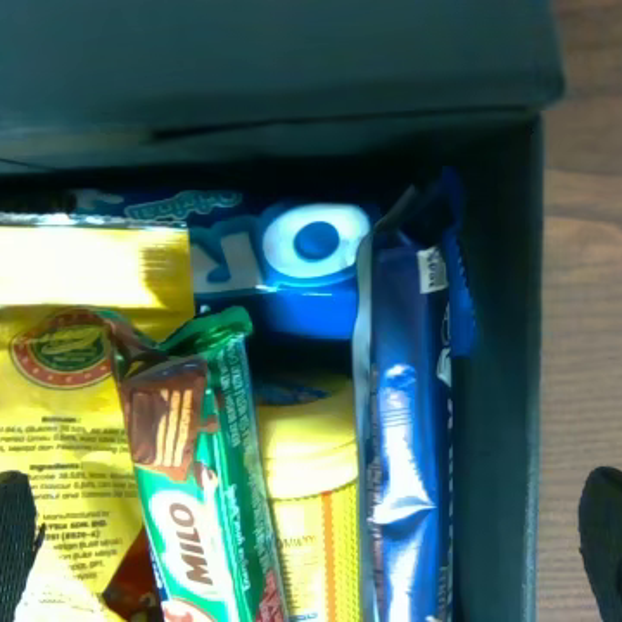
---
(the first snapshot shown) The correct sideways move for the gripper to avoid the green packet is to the right.
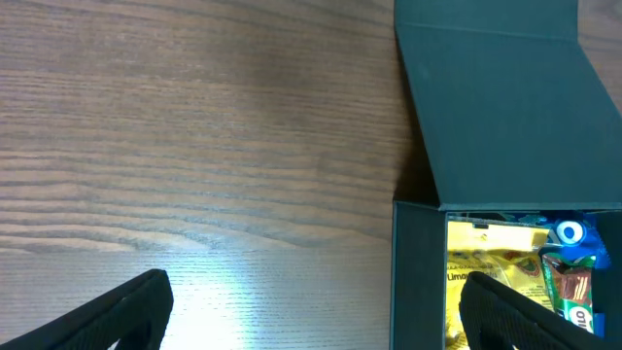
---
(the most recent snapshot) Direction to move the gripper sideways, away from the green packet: left.
